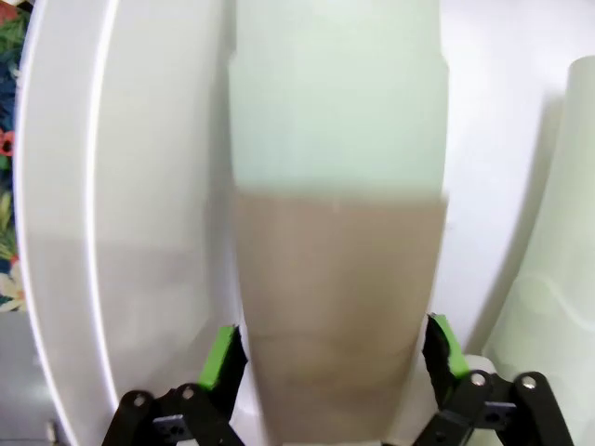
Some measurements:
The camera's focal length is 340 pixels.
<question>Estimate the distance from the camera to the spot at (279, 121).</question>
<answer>0.096m</answer>
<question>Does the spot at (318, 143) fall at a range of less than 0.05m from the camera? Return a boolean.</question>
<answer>false</answer>
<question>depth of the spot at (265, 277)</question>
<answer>0.101m</answer>
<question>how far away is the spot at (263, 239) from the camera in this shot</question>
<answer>0.098m</answer>
